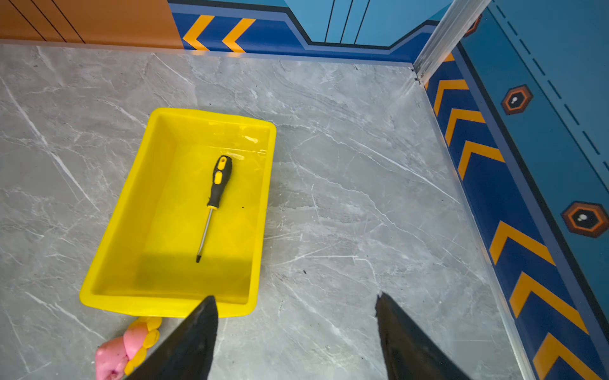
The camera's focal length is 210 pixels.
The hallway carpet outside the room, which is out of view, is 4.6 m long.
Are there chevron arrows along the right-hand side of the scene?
Yes, a row of chevrons runs along the right side.

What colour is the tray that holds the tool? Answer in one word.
Yellow

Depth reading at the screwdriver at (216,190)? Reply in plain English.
The camera sees the screwdriver at (216,190) at a depth of 32.6 cm.

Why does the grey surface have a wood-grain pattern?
It's marble-patterned, not wood-grain.

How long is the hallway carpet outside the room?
The hallway carpet is 4.6 m long.

